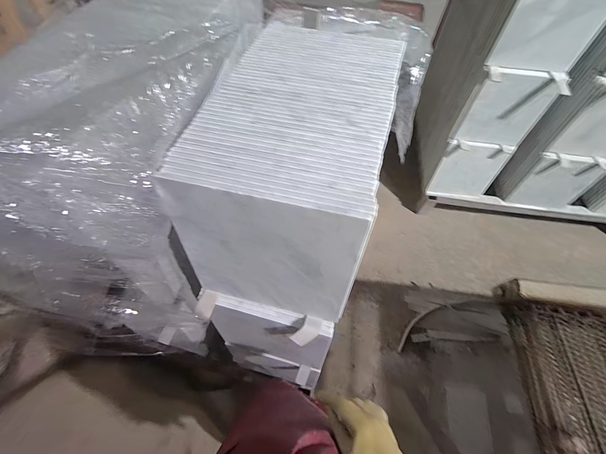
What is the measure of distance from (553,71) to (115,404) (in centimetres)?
222.5

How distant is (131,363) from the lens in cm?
109.7

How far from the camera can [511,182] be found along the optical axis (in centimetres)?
141.2

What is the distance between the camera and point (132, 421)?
3.456ft

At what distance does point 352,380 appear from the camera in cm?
114.6

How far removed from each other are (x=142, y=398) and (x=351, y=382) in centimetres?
88.0

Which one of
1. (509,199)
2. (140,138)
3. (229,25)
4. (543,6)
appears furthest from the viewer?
(509,199)

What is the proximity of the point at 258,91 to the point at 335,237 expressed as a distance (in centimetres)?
29.8

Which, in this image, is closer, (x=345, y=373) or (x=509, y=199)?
(x=345, y=373)

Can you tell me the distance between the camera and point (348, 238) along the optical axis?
0.348 m

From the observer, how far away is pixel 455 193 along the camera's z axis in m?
1.419

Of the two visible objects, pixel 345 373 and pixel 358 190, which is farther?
pixel 345 373

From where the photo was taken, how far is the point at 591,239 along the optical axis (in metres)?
1.460

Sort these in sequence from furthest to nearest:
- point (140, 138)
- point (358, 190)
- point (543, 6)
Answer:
point (543, 6), point (140, 138), point (358, 190)

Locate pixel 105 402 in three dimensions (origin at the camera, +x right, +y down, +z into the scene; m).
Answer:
(-0.851, 0.755, 1.117)

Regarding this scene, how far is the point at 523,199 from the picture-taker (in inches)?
53.65

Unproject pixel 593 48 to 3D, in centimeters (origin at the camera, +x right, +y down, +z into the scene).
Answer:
(115.7, -71.1, 103.4)

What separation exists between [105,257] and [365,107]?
0.547 metres

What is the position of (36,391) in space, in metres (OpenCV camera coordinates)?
(-1.150, 0.711, 1.119)

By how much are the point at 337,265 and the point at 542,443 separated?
60.6cm

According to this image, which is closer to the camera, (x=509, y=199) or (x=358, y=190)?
(x=358, y=190)

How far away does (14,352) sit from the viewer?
1.142 meters

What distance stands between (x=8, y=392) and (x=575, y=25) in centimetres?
256.6
